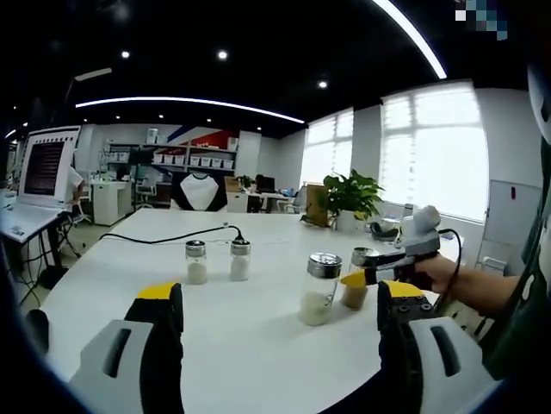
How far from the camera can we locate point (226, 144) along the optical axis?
16.723ft

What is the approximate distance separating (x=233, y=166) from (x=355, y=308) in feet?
16.999

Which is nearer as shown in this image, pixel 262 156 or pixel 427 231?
pixel 427 231

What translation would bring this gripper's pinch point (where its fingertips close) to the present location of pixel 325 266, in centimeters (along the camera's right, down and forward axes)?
(6.6, 3.7, 12.0)

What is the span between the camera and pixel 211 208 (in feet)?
4.291

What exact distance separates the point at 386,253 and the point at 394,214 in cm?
189.9

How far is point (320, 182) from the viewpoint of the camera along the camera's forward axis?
385.6 cm

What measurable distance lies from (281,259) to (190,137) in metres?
5.393

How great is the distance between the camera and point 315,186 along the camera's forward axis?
1.140 m

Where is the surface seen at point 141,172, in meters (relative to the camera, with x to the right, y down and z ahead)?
(-2.903, -0.661, 2.881)

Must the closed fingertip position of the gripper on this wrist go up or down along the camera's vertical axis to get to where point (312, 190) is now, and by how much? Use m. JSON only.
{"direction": "up", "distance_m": 0.145}

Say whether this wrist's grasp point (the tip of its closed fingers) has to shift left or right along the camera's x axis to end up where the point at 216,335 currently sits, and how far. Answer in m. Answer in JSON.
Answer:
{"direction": "left", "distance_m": 0.094}

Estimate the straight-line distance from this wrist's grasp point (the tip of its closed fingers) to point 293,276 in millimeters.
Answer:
339

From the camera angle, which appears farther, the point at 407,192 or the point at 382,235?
the point at 407,192

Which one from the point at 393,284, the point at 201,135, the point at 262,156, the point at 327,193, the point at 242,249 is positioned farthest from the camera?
the point at 262,156

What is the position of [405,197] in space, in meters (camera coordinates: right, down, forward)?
(1.700, -0.095, 2.069)

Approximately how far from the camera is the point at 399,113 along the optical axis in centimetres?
206.8

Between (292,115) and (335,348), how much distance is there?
4546mm

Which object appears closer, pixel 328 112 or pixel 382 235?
pixel 382 235

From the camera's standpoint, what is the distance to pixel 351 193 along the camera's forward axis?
3.109 feet

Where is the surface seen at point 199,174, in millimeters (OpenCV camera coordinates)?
(-654, -240, 1320)

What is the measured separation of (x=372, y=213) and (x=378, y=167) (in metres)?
1.808

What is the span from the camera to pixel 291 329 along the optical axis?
0.242 metres

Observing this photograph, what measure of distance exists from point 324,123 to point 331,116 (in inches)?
11.06

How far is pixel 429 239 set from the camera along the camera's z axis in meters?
0.202

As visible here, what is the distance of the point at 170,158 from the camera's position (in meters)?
4.275

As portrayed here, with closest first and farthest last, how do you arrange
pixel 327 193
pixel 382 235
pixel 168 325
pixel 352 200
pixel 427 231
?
1. pixel 168 325
2. pixel 427 231
3. pixel 382 235
4. pixel 352 200
5. pixel 327 193
